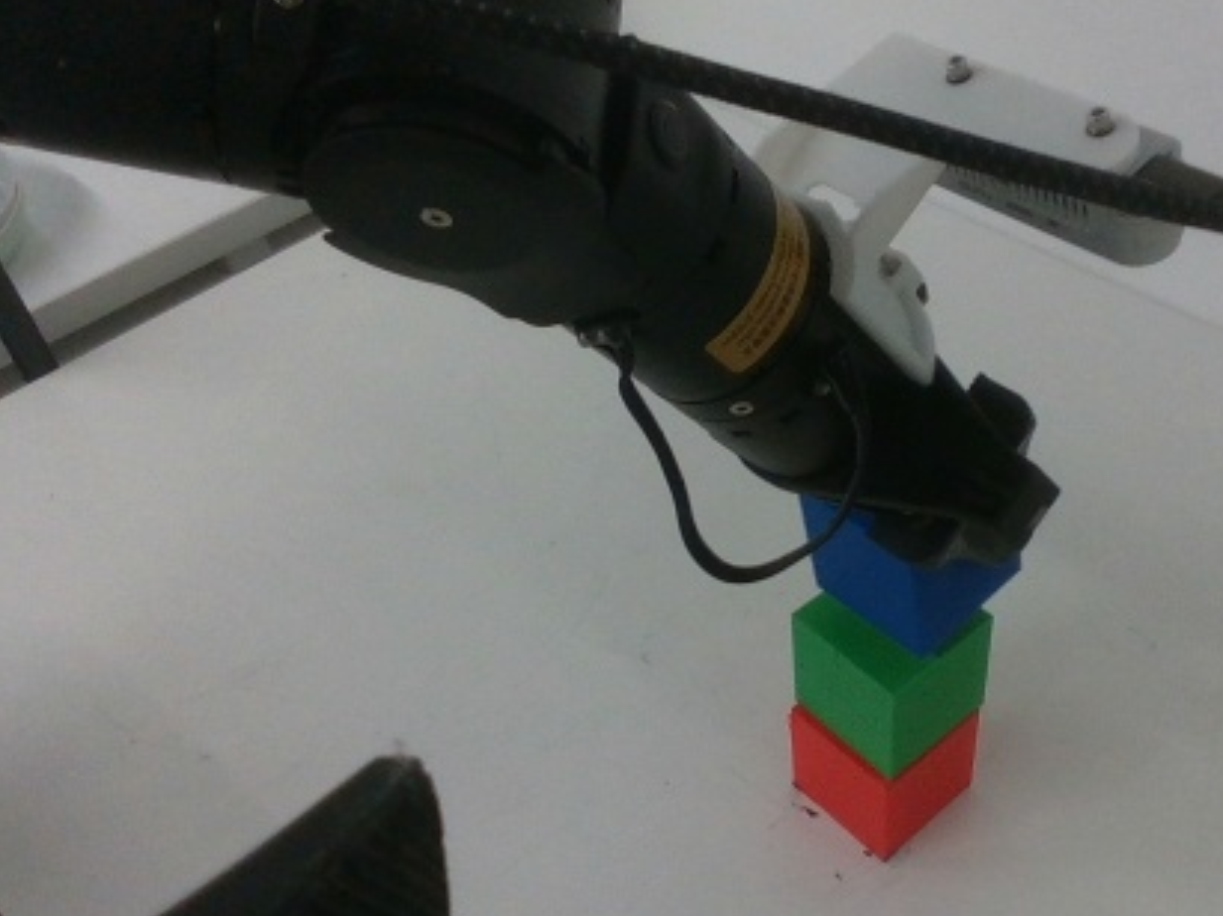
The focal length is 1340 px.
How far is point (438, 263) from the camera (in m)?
0.254
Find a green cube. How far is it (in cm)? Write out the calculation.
Pixel: (888, 697)
Endpoints: (796, 680), (979, 698)
Size in the image = √((979 − 796)² + (698 − 680)²) = 184 px
True size ≈ 6.6 cm
Depth = focal length × true size ÷ size in the image = 1340 × 6.6 ÷ 184 = 48.1 cm
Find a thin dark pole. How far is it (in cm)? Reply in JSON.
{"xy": [22, 331], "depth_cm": 68.5}
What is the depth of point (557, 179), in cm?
23.7
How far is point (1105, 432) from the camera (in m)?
0.666
